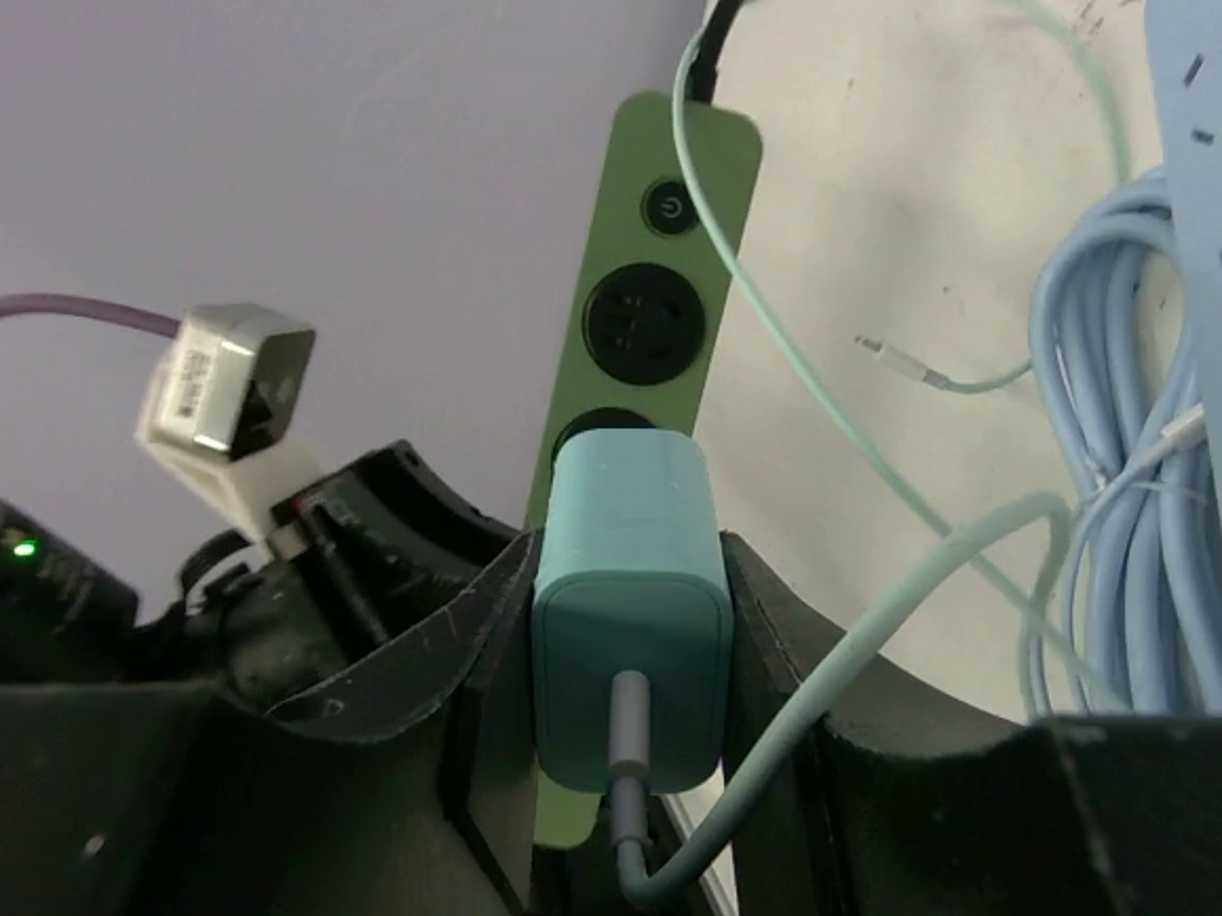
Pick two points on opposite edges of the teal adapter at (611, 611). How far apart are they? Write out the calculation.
True size: about 2.7 cm
Edge pixels: (532, 611), (731, 611)
Size in the image = 731 - 532 = 199 px
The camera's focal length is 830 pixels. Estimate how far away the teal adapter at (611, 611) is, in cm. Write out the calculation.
Distance from the camera = focal length * true size / size in the image = 830 * 2.7 / 199 = 11.3 cm
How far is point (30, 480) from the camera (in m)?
0.547
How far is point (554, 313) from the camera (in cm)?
61.3
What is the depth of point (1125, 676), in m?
0.213
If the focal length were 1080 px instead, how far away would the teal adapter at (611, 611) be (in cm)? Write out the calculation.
Distance from the camera = focal length * true size / size in the image = 1080 * 2.7 / 199 = 14.7 cm
